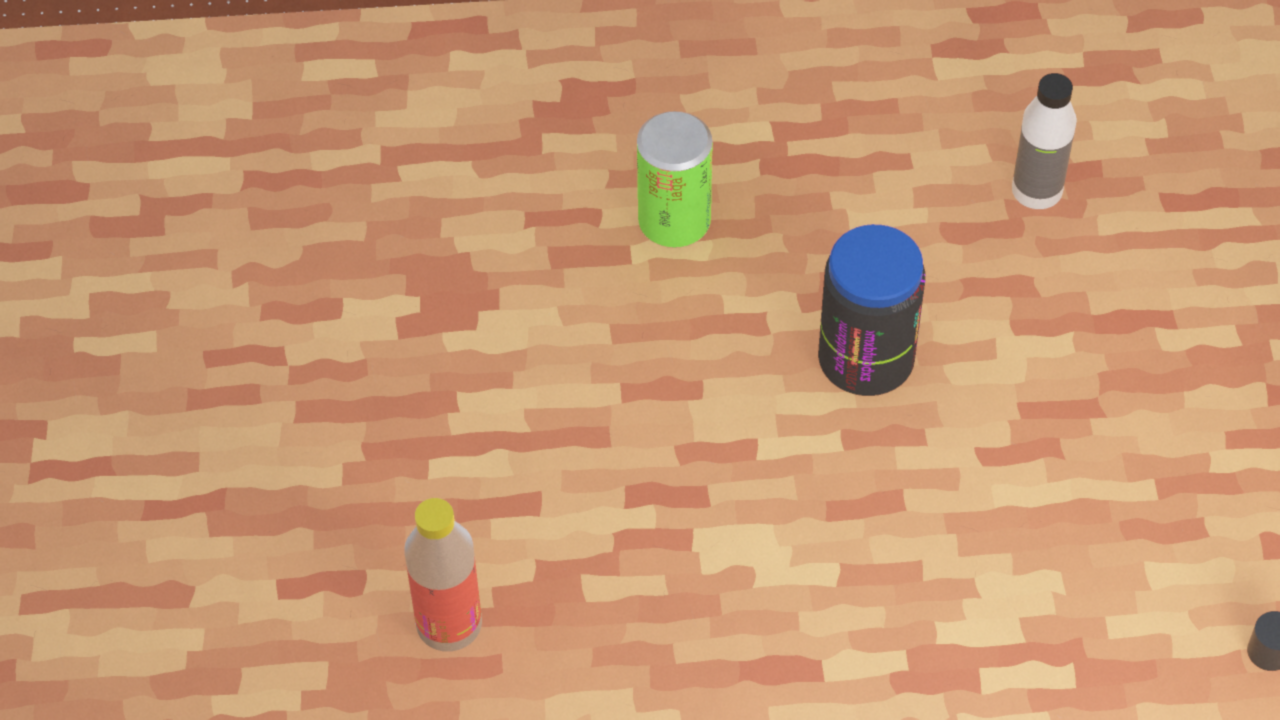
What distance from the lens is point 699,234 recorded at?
252.3cm

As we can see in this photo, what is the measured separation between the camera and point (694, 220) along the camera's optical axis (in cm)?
249.9

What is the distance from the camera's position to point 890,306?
2330mm

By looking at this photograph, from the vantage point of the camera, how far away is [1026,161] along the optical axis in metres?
2.50

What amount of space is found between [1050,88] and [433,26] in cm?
61.0

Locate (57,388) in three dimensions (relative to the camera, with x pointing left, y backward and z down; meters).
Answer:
(0.510, -2.452, 0.025)

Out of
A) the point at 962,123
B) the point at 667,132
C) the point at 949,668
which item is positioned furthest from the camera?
the point at 962,123

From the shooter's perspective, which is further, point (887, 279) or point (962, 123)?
point (962, 123)

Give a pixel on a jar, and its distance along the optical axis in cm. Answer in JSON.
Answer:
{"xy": [871, 310], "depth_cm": 233.0}

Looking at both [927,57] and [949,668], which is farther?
[927,57]

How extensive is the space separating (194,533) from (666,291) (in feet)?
1.54

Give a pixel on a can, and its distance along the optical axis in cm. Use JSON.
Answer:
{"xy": [674, 179], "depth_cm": 244.1}

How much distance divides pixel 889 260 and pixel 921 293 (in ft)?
0.13

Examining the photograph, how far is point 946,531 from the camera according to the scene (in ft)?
7.76

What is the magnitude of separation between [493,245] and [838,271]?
14.22 inches

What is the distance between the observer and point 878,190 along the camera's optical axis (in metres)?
2.56

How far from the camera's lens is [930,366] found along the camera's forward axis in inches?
96.72

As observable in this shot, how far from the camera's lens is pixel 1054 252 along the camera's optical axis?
8.280 feet

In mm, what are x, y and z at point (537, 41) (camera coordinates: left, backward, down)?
(98, -2666, -303)
